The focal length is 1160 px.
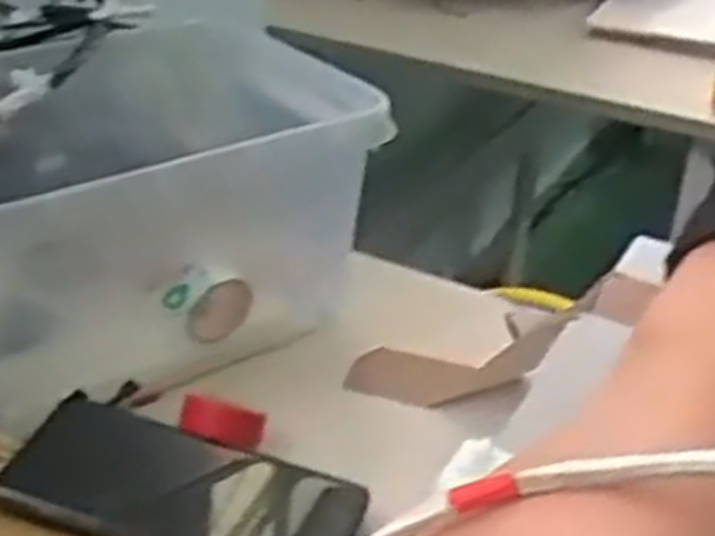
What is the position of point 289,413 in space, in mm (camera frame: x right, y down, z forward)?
(-38, 81, 648)

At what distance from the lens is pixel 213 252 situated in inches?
26.72

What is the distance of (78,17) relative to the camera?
2.480 feet

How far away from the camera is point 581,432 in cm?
28.6

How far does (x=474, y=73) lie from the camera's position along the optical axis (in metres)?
1.255

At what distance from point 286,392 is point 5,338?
15.8cm

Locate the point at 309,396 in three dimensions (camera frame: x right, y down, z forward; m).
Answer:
(-0.028, 0.074, 0.665)

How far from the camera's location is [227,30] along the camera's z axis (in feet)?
2.608

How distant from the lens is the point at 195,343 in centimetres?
67.2

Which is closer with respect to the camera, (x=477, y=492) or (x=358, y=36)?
(x=477, y=492)

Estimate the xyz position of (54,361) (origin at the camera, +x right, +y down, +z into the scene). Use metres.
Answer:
(-0.167, 0.051, 0.644)

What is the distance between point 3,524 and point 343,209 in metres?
0.267

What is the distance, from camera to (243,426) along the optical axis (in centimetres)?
59.2

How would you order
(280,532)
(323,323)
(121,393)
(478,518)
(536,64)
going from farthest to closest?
(536,64) → (323,323) → (121,393) → (280,532) → (478,518)

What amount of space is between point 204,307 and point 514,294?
213mm

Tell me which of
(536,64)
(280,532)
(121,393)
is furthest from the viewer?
(536,64)

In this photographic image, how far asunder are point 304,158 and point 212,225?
66 millimetres

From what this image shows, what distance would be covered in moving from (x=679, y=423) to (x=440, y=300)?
446 mm

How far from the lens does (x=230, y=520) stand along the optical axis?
0.557m

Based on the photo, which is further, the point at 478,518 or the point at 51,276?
the point at 51,276

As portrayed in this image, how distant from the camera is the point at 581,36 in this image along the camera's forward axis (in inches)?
54.59

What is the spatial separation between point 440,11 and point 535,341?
0.849 metres

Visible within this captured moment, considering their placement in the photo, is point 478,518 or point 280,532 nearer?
point 478,518
